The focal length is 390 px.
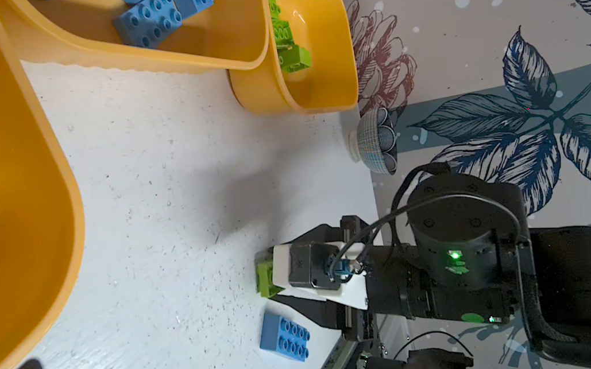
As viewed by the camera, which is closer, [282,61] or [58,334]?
[58,334]

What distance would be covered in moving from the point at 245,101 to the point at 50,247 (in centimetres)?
26.4

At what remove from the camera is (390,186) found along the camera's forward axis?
2.788ft

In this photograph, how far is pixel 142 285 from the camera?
0.889 feet

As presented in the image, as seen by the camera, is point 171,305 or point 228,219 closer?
point 171,305

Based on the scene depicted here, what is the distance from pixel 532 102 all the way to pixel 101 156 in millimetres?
707

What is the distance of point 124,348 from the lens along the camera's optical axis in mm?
253

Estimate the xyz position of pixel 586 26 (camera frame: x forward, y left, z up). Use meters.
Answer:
(0.669, -0.432, 0.230)

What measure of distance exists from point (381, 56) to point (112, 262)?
2.268 ft

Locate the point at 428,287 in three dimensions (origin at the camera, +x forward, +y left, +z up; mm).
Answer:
(349, -103, -76)

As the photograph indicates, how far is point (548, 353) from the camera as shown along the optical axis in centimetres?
31.5

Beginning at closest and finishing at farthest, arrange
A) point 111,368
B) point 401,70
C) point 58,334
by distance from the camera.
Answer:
point 58,334 → point 111,368 → point 401,70

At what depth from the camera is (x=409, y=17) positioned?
0.770 meters

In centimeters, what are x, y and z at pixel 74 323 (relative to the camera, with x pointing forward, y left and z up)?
(22.2, 13.5, -8.0)

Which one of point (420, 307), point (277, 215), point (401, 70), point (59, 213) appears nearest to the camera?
point (59, 213)

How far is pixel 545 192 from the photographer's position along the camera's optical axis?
74.1cm

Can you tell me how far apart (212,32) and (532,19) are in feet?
1.897

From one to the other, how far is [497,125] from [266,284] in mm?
547

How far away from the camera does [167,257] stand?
29.7 centimetres

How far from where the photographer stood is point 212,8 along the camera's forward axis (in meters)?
0.356

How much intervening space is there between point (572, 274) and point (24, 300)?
335mm

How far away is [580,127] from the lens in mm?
701

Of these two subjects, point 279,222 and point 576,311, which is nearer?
point 576,311
